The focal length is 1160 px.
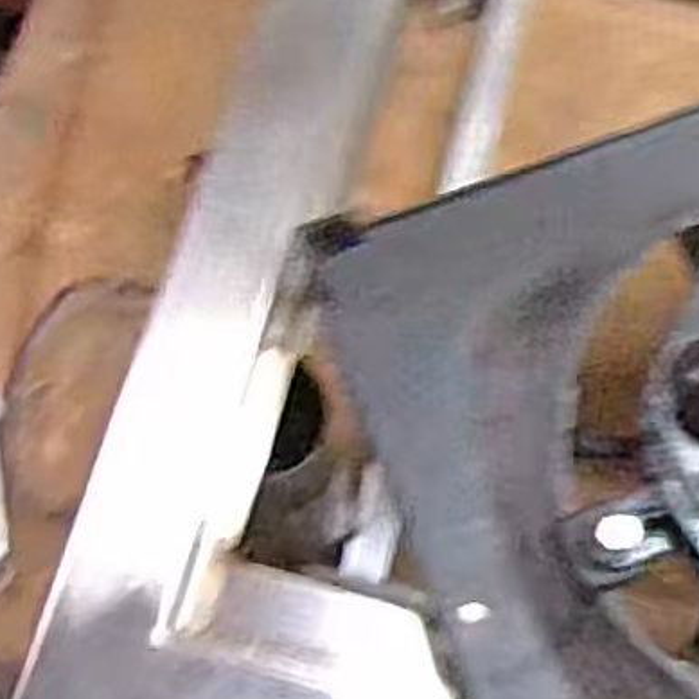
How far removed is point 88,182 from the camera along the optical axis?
2.514 feet

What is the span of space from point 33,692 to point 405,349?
0.554ft

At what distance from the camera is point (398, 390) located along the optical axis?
41.3 centimetres

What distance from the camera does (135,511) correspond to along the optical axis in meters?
0.41

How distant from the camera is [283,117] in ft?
1.51

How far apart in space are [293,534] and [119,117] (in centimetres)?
34.1

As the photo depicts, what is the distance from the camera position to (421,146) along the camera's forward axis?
752mm

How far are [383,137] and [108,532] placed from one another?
0.41 meters

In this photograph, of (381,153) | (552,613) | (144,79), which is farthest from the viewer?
(144,79)

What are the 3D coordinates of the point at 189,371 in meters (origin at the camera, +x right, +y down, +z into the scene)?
(-0.058, 0.008, 0.423)

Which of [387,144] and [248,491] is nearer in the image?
[248,491]

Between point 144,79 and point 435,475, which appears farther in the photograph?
point 144,79

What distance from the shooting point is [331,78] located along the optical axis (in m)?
0.48

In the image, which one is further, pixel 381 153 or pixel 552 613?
pixel 381 153

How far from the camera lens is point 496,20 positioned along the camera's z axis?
2.403 ft

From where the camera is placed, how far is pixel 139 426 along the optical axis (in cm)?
41.4

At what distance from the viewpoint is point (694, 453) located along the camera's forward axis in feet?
1.10

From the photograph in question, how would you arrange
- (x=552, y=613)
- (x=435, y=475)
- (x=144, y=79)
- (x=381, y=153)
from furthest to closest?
(x=144, y=79) → (x=381, y=153) → (x=435, y=475) → (x=552, y=613)

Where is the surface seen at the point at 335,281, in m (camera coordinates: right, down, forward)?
(-0.005, -0.025, 0.425)

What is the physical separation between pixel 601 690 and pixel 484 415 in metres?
0.10

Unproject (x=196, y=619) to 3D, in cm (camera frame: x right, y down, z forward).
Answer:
(-5.4, 9.6, 41.9)

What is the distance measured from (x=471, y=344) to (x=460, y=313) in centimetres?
1.2
